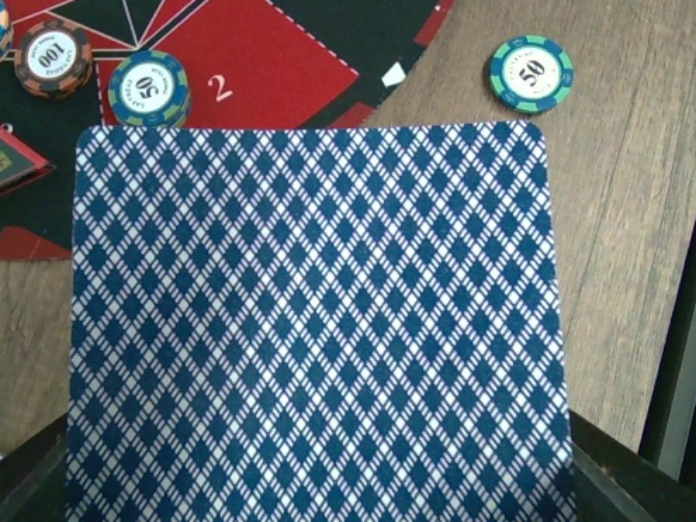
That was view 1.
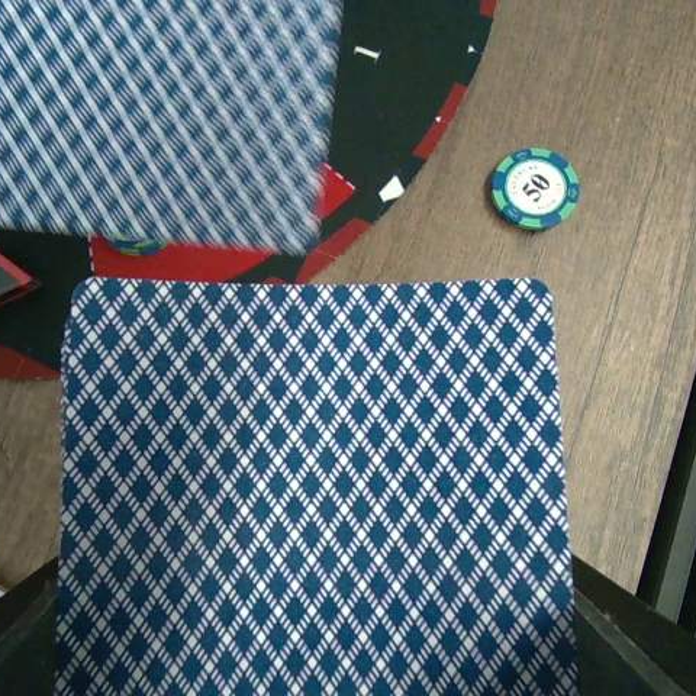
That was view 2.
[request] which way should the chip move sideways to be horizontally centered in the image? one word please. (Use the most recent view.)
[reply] left
